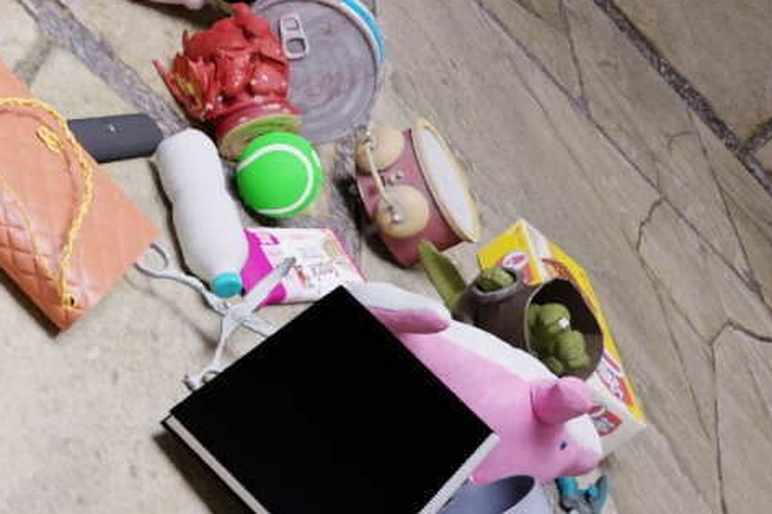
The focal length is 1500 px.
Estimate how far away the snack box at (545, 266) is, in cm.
141.9
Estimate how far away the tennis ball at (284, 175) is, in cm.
114.4
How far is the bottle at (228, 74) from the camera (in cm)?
117.2
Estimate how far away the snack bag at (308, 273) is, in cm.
113.3
